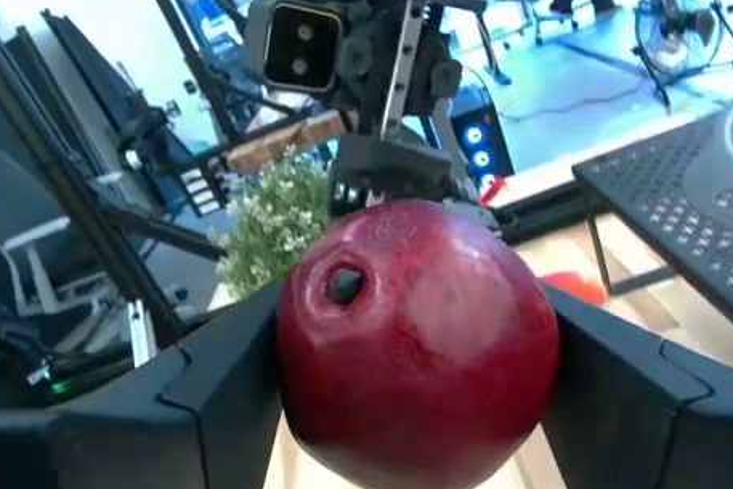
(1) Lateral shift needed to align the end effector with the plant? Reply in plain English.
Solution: I need to move sideways to line up with the plant, and the move is 89 mm to the left.
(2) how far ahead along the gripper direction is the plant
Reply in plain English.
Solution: In the pointing direction, the distance still to close between the jaws and the plant is 357 mm.
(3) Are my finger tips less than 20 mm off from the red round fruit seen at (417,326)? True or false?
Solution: false
